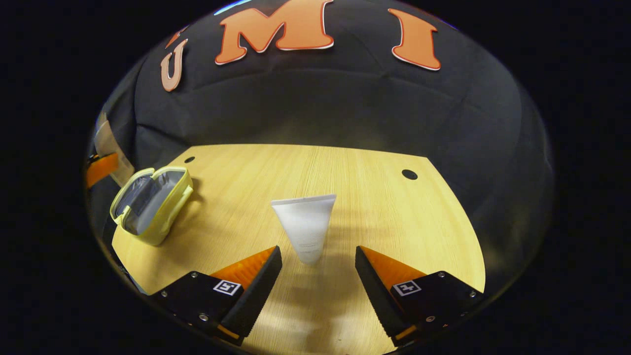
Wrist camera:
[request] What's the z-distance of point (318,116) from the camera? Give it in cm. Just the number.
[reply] 45.4
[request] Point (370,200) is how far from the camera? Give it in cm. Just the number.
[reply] 35.5
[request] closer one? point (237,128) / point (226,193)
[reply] point (226,193)
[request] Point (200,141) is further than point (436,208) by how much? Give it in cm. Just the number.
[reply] 26.5
